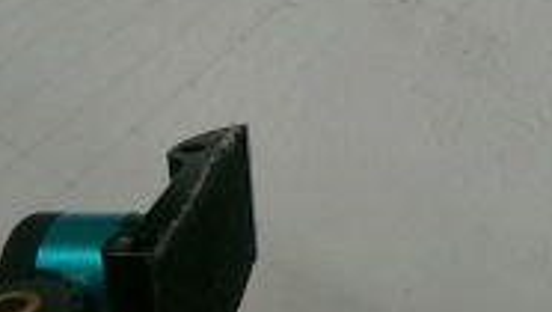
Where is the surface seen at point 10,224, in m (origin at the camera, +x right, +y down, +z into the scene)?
(-0.069, 0.018, 0.185)

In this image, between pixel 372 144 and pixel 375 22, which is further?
pixel 375 22

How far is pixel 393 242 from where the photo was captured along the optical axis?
16.3 centimetres

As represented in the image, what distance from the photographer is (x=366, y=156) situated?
182 millimetres

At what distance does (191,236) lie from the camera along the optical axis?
0.08 metres

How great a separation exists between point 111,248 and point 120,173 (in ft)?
0.40

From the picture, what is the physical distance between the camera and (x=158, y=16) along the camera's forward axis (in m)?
0.23

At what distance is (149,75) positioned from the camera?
21.5cm

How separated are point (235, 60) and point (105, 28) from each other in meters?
0.05

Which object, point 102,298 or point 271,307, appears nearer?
point 102,298

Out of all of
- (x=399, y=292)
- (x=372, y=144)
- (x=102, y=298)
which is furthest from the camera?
(x=372, y=144)

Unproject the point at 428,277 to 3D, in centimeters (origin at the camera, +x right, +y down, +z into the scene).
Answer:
(3.8, 3.0, 15.6)

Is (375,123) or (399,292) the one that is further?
(375,123)

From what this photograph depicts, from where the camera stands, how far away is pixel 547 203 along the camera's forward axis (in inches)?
6.43

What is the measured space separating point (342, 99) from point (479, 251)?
64 mm

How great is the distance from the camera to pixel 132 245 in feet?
0.24

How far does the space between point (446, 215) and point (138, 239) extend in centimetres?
11.0

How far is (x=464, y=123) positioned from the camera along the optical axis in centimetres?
18.4

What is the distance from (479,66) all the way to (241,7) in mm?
86

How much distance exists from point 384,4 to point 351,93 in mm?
45

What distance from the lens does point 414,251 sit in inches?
6.33

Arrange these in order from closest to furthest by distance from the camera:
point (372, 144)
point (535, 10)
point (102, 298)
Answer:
point (102, 298)
point (372, 144)
point (535, 10)

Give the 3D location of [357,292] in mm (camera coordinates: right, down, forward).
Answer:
(20, 33, 156)
